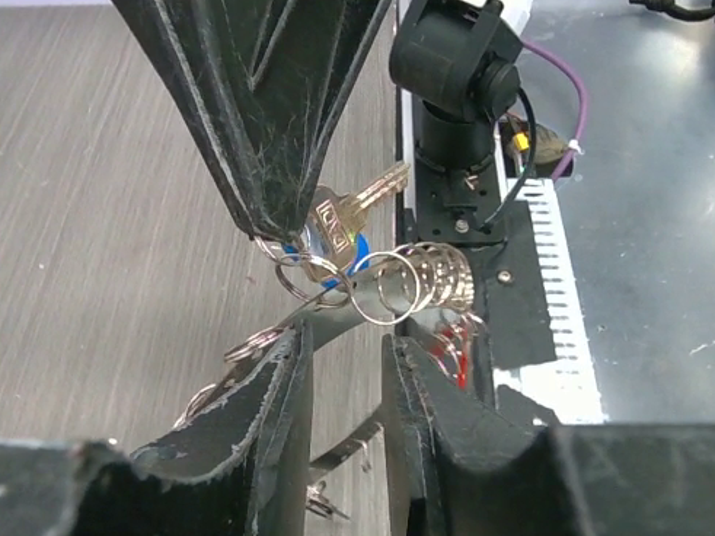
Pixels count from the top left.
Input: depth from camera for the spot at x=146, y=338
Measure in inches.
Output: 16.8
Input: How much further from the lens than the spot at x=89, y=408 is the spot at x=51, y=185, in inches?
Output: 4.8
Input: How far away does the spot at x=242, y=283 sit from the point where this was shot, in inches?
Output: 17.7
